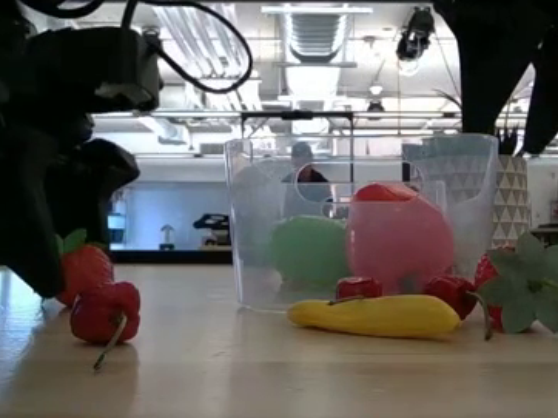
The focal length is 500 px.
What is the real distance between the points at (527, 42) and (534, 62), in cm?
10.2
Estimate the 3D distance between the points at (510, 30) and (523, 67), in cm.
2.2
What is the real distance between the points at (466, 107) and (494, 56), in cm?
3.2
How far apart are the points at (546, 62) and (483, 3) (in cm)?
11.0
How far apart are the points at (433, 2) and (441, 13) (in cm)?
7.4
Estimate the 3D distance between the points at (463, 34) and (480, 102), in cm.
4.0
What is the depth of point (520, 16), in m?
0.24
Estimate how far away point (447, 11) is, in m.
0.28
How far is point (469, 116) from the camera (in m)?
0.29
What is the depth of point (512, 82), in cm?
27.4
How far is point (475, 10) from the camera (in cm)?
26.2
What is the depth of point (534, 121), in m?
0.34
